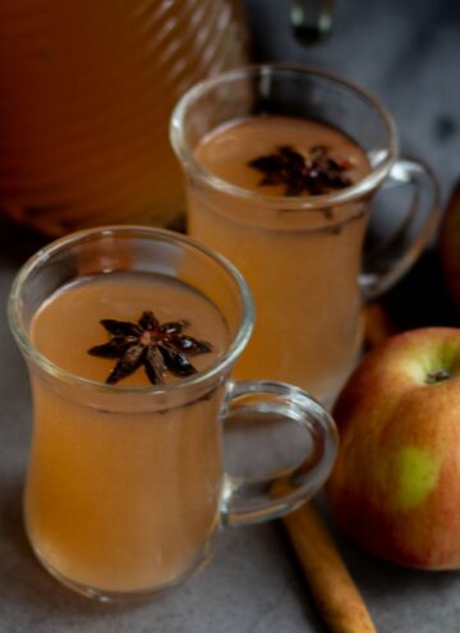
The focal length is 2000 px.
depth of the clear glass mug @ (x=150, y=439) approx. 0.559 m
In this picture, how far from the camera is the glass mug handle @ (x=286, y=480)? approx. 0.617 m
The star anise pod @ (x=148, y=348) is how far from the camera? approx. 0.562 m
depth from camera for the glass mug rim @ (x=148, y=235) approx. 0.594 m
